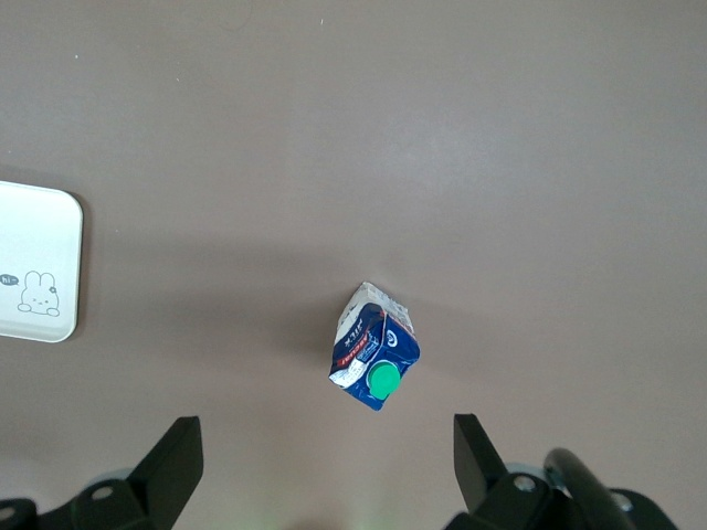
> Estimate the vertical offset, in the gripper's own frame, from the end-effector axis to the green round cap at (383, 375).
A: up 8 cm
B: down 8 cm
B
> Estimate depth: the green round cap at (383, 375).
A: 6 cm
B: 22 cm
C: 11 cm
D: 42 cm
D
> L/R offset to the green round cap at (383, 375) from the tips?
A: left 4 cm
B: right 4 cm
B
